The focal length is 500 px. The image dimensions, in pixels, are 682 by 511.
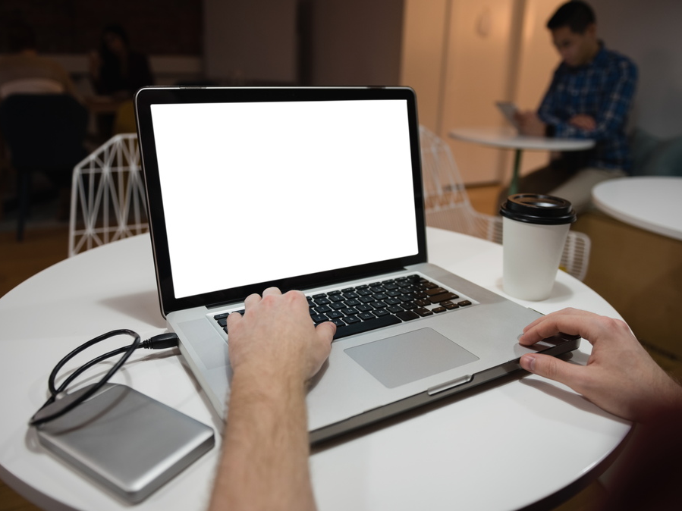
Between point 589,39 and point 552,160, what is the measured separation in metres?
0.66

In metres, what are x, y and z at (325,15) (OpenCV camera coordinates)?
(-0.16, -2.38, 4.91)

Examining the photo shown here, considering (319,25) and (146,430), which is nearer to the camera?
(146,430)

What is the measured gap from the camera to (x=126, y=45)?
14.6 feet

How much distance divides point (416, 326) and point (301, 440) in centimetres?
26

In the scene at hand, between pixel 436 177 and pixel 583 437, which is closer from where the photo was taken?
pixel 583 437

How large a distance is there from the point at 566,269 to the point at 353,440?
1237 millimetres

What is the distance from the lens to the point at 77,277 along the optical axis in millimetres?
839

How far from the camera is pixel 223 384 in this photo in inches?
19.7

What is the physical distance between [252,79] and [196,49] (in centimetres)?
110

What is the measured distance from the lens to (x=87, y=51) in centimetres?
525

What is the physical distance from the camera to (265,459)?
1.30 ft

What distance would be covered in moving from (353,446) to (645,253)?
2.00m

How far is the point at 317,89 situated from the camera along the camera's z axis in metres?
0.73

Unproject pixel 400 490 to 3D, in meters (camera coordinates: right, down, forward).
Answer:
(0.05, 0.20, 0.42)

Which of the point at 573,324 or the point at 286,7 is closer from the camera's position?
the point at 573,324

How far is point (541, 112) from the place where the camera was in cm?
301

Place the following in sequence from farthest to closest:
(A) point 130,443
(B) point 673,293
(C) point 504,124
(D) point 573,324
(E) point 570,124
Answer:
(C) point 504,124 → (E) point 570,124 → (B) point 673,293 → (D) point 573,324 → (A) point 130,443

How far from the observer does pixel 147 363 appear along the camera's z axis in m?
0.60

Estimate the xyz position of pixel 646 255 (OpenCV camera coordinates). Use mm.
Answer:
(1237, 1, 2038)

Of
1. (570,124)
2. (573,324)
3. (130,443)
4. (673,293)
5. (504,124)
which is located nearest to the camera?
(130,443)

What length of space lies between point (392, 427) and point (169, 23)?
6079mm

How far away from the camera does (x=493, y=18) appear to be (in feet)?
14.3
